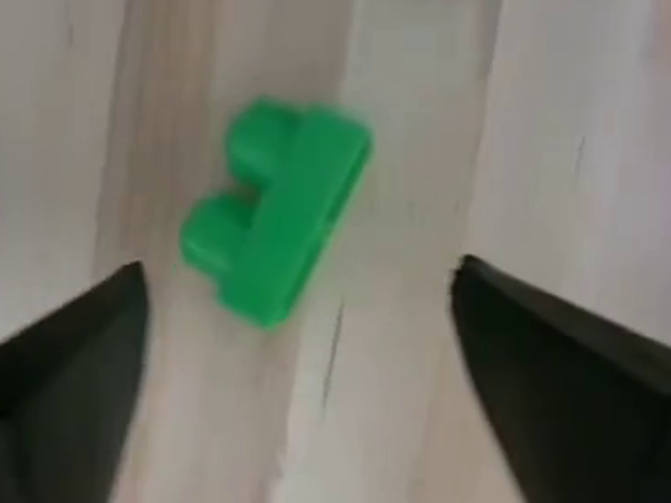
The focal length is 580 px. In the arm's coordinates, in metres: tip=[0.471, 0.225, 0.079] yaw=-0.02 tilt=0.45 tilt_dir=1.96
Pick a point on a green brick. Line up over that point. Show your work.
Green brick: at (274, 210)
Spot straight below the gripper: (339, 266)
Offset right in the picture ≈ -0.017 m
Offset up in the picture ≈ 0.018 m
Picture right, in the arm's axes = (cos(yaw), sin(yaw)) = (cos(-0.02), sin(-0.02)) = (1.000, -0.020)
Picture up, in the arm's axes = (-sin(yaw), cos(yaw)) = (0.020, 1.000)
Move = offset right · picture right + offset up · picture up = -0.017 · (1.000, -0.020) + 0.018 · (0.020, 1.000) = (-0.017, 0.018) m
New position = tip + move = (0.471, 0.225) + (-0.017, 0.018) = (0.454, 0.243) m
Distance to move = √((-0.017)² + 0.018²) = 0.025 m
Lined up to begin with (within 0.02 m)? 0.025 ≥ 0.02, so no
